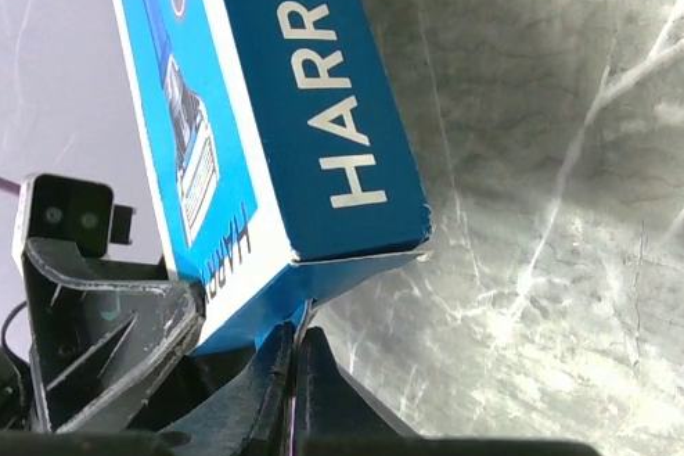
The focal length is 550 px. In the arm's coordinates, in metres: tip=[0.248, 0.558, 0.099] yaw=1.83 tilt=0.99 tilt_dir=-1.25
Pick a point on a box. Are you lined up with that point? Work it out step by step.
Box: at (284, 179)
Where the gripper would land if lowered vertically: (506, 223)
Error right in the image ≈ -0.004 m
Error up in the image ≈ 0.057 m
Image right, in the arm's axes = (cos(yaw), sin(yaw)) = (cos(1.83), sin(1.83)) = (-0.256, 0.967)
Image up, in the arm's axes = (-sin(yaw), cos(yaw)) = (-0.967, -0.256)
Move = error right × image right + error up × image up = -0.004 × (-0.256, 0.967) + 0.057 × (-0.967, -0.256) = (-0.054, -0.018) m
Target = tip + move = (0.248, 0.558) + (-0.054, -0.018) = (0.194, 0.540) m
Length of the move = √((-0.054)² + (-0.018)²) = 0.057 m
Lined up (within 0.02 m)? 0.057 ≥ 0.02, so no
